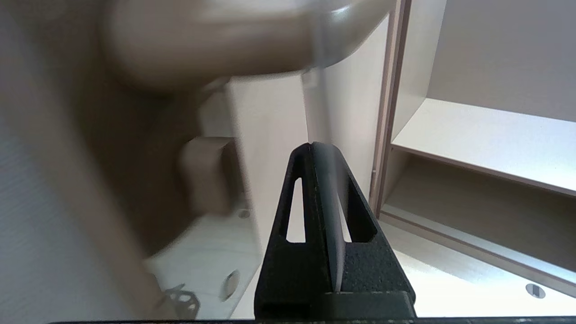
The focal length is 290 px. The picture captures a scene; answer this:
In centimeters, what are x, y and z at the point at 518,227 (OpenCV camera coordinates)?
(88.0, 23.6, 109.5)

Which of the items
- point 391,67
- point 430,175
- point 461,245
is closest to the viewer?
point 391,67

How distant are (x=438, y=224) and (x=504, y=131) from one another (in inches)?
16.29

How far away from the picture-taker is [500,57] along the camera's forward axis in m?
1.068

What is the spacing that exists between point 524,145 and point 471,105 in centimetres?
29.3

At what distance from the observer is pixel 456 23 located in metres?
1.093

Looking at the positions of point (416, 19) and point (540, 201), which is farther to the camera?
point (540, 201)

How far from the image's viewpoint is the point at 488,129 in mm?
1060

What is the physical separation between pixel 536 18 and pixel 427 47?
0.338 m

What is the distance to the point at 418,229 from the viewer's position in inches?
44.69

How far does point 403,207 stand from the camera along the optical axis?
1184mm

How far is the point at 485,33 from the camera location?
3.468 ft

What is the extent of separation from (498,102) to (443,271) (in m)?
0.694

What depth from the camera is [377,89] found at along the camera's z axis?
867 mm

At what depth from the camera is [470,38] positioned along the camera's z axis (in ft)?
3.581

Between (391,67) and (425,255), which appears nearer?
(391,67)

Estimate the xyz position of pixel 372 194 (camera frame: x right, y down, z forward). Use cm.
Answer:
(31.5, 10.9, 107.8)

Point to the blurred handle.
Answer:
(202, 41)
